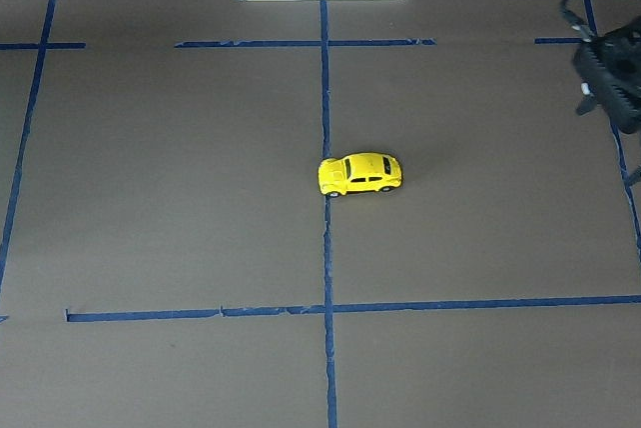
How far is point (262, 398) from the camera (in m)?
0.79
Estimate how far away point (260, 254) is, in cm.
85.9
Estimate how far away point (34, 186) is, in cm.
88.3
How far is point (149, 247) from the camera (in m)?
0.85
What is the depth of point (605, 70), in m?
0.54
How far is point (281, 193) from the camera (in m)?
0.89
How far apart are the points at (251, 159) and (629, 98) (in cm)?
52.3
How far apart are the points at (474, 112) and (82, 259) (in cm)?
54.8
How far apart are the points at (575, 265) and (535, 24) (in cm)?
37.9
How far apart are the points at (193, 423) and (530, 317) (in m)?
0.41
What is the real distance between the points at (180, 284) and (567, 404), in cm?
48.3
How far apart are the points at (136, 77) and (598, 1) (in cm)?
69.5
